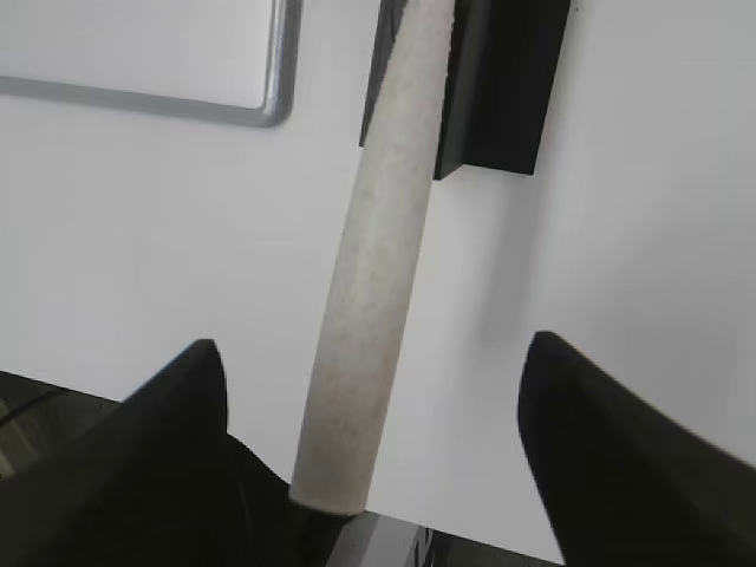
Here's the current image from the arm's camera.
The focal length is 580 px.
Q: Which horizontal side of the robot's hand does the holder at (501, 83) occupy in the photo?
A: Right
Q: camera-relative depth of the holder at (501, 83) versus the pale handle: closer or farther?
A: Farther
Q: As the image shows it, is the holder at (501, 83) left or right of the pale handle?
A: Right
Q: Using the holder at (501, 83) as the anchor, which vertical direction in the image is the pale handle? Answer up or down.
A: Down
